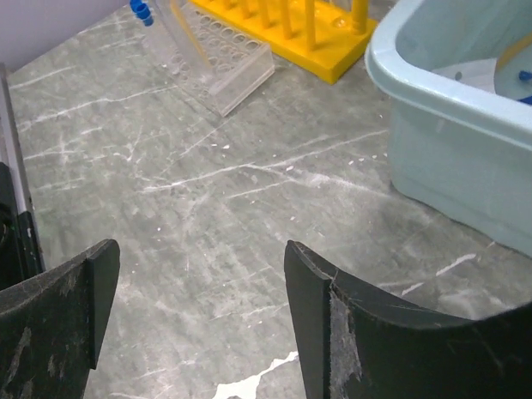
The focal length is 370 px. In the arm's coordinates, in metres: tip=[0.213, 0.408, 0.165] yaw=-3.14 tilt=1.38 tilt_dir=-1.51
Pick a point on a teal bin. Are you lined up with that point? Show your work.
Teal bin: at (480, 148)
Where the gripper would land, going straight down: (264, 325)
Offset right in the image: about 0.129 m
Offset up in the image: about 0.056 m
Image right, in the arm's axes = (cos(yaw), sin(yaw)) = (cos(-3.14), sin(-3.14)) = (-1.000, -0.002)
Image up, in the arm's axes = (-sin(yaw), cos(yaw)) = (0.002, -1.000)
Move = offset right * image right + offset up * image up = 0.129 * (-1.000, -0.002) + 0.056 * (0.002, -1.000) = (-0.129, -0.056) m
Target = tip + move = (0.213, 0.408) + (-0.129, -0.056) = (0.084, 0.352) m
Distance to move = sqrt((-0.129)^2 + (-0.056)^2) = 0.141 m
Lined up (within 0.02 m)? 0.141 >= 0.02, so no
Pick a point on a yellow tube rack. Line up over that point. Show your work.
Yellow tube rack: at (316, 33)
Where the gripper would land, going straight down: (264, 325)
Offset right in the image: about 0.073 m
Offset up in the image: about 0.279 m
Image right, in the arm's axes = (cos(yaw), sin(yaw)) = (cos(-3.14), sin(-3.14)) = (-1.000, -0.002)
Image up, in the arm's axes = (-sin(yaw), cos(yaw)) = (0.002, -1.000)
Move = offset right * image right + offset up * image up = 0.073 * (-1.000, -0.002) + 0.279 * (0.002, -1.000) = (-0.072, -0.279) m
Target = tip + move = (0.213, 0.408) + (-0.072, -0.279) = (0.141, 0.129) m
Distance to move = sqrt((-0.072)^2 + (-0.279)^2) = 0.288 m
Lined up already (within 0.02 m)? 0.288 >= 0.02, so no
